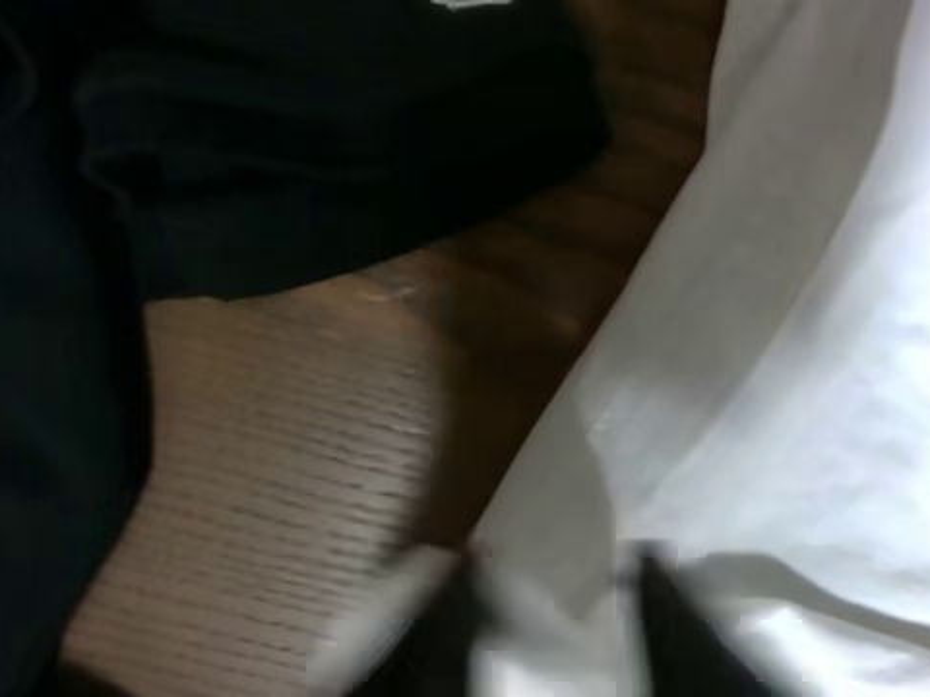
### What translation of the gripper, in its own frame, lands the fingertips on the black garment at pixel (219, 148) in mm? Return JSON. Use signs: + is right and up and forward.
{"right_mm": -65, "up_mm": 54, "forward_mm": 55}

### My fingers vs the cloth at pixel (857, 409): how far apart, left to right in mm? Return JSON. Use signs: + is right.
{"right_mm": 70}

### Along the gripper's forward direction, how far do the fingertips have left to the cloth at pixel (857, 409) in mm? Return JSON.
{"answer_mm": 55}

